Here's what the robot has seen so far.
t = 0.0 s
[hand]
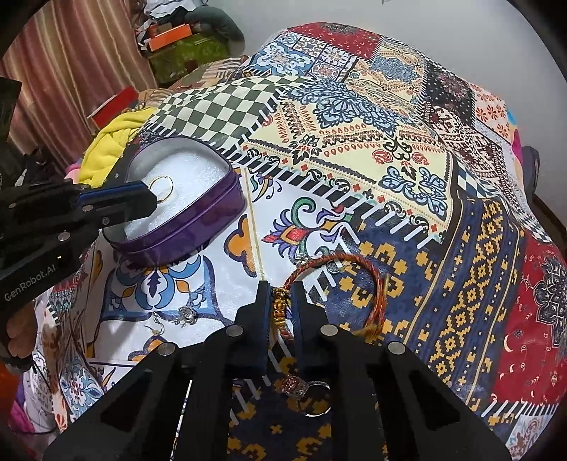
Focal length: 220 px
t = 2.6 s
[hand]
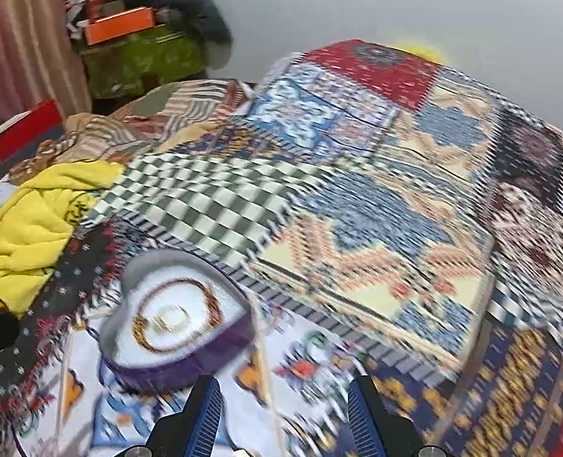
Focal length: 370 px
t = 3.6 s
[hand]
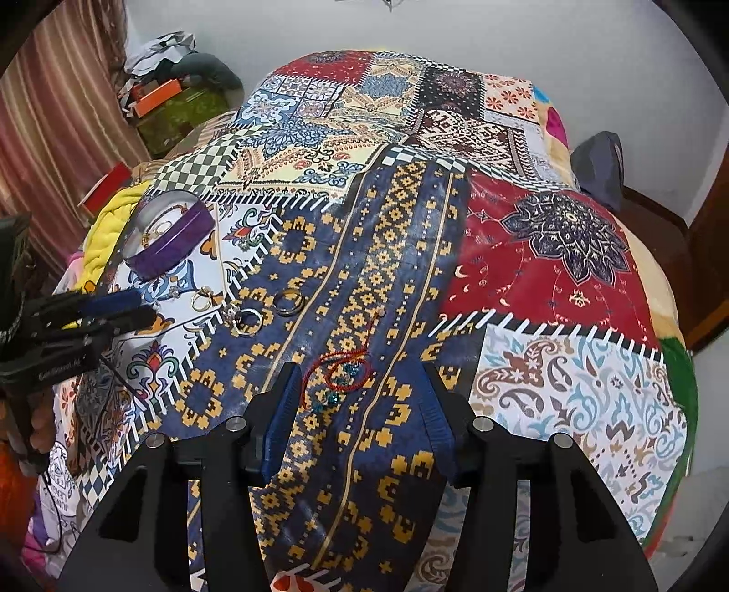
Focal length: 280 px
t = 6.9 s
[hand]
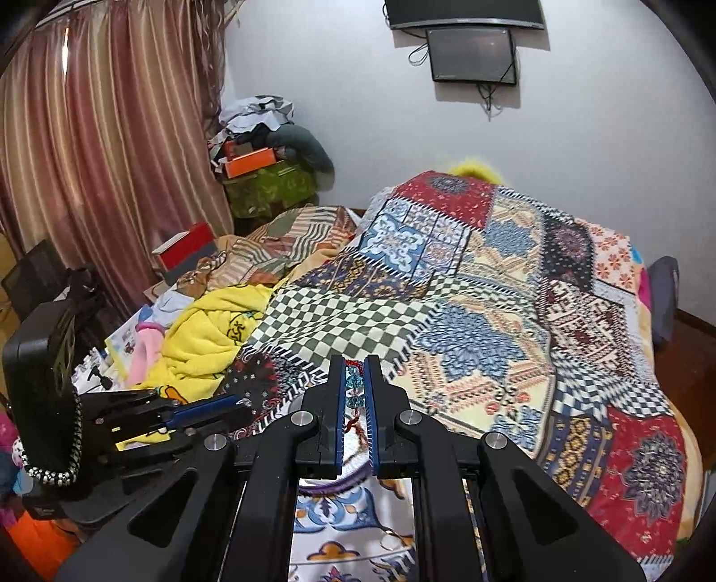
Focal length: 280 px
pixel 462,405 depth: 23.3 centimetres.
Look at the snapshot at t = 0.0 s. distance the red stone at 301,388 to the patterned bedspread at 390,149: 16.6 centimetres.
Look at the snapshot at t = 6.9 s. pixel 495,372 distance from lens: 24.7 centimetres.
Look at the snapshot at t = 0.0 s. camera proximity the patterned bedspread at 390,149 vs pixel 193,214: Pixel 193,214.
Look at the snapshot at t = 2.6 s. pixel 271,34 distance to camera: 147.8 centimetres.
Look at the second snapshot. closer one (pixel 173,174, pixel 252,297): Pixel 252,297.
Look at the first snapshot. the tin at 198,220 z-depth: 12.3 centimetres.
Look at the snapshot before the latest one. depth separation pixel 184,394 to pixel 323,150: 9.4 centimetres.
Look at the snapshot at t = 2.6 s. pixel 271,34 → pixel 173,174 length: 134.8 centimetres.
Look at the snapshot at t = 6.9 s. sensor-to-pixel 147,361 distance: 51.8 centimetres.
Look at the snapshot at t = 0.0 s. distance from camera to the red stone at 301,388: 9.1 centimetres.
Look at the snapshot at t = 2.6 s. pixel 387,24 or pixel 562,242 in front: Pixel 562,242.
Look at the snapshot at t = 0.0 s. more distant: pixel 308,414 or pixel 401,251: Pixel 401,251.
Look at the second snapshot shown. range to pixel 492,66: 109.0 centimetres.
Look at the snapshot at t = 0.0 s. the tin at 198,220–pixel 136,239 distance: 3.9 centimetres.
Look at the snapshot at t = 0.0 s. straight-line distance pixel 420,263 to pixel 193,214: 13.8 centimetres.
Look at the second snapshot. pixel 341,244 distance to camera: 27.7 centimetres.
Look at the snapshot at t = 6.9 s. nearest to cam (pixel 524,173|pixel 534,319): Pixel 534,319.
